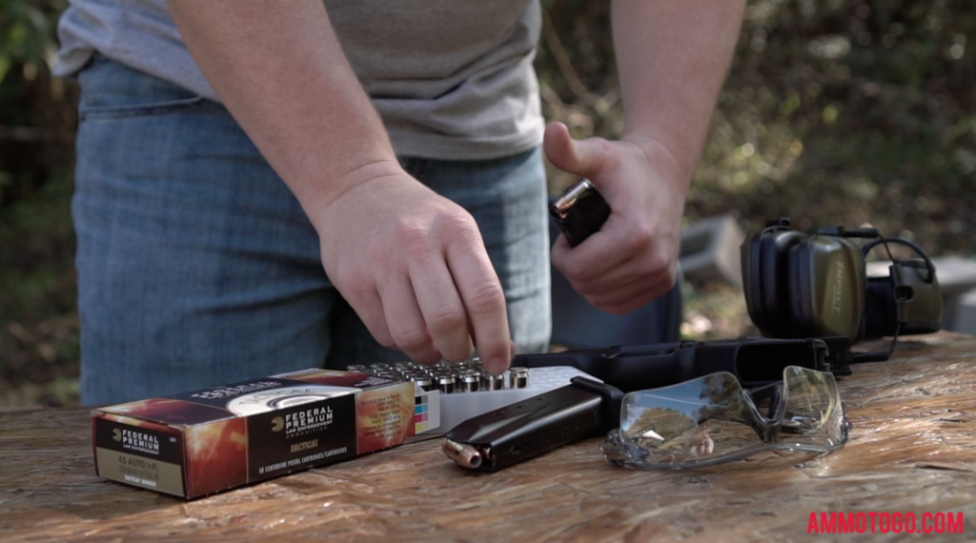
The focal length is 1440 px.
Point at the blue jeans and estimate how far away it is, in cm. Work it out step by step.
Pixel: (244, 248)
Edges: (80, 236), (549, 267)
Span in pixels = sqrt((549 - 80)**2 + (267 - 236)**2) = 470 px
True span ~ 32.4 cm
Distance = focal length * true span / span in pixels = 1440 * 32.4 / 470 = 99.3 cm
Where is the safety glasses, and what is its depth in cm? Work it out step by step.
Pixel: (727, 420)
Edges: (604, 440), (843, 407)
Span in pixels = sqrt((843 - 604)**2 + (440 - 407)**2) = 241 px
True span ~ 12.1 cm
Distance = focal length * true span / span in pixels = 1440 * 12.1 / 241 = 72.3 cm
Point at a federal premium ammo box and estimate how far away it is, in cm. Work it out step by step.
Pixel: (255, 431)
Edges: (94, 452), (437, 402)
Span in pixels = sqrt((437 - 94)**2 + (452 - 402)**2) = 347 px
True span ~ 16.8 cm
Distance = focal length * true span / span in pixels = 1440 * 16.8 / 347 = 69.7 cm
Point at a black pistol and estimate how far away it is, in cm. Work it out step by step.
Pixel: (699, 360)
Edges: (512, 363), (854, 353)
Span in pixels = sqrt((854 - 512)**2 + (363 - 353)**2) = 342 px
True span ~ 19.5 cm
Distance = focal length * true span / span in pixels = 1440 * 19.5 / 342 = 82.1 cm
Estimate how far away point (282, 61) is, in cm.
79.9
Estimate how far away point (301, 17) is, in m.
0.808
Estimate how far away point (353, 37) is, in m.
1.007
